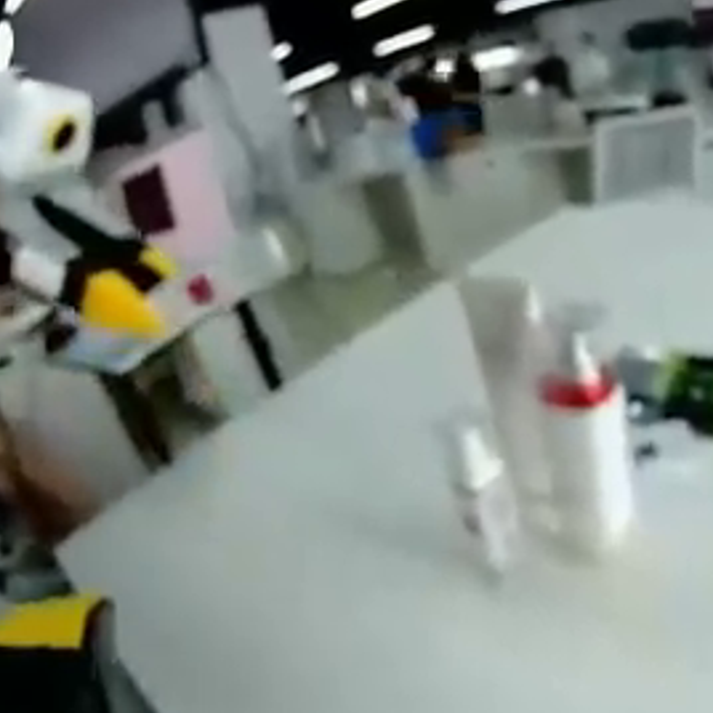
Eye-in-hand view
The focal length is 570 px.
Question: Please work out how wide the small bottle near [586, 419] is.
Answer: 49 mm

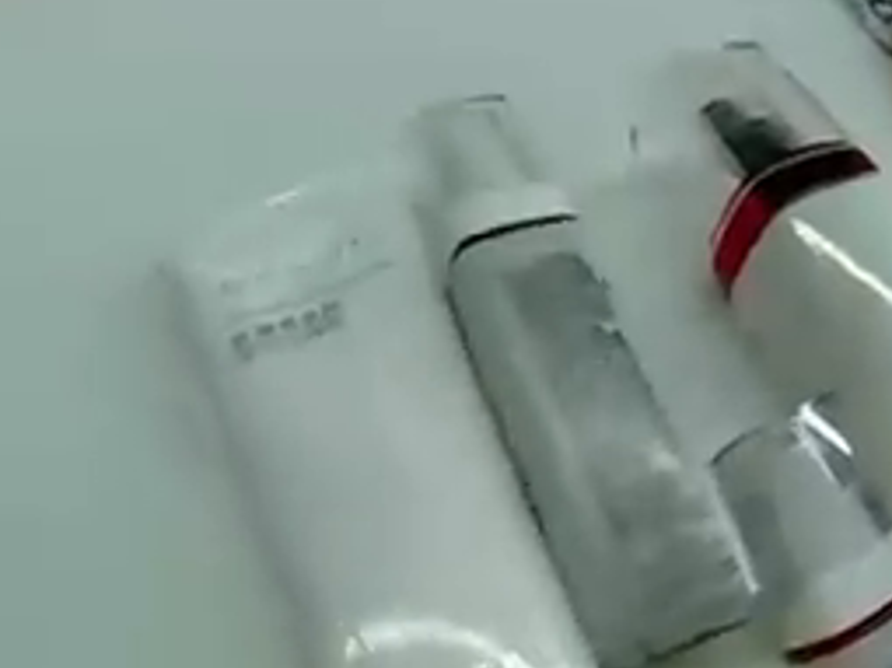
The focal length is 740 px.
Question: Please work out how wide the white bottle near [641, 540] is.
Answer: 27 mm

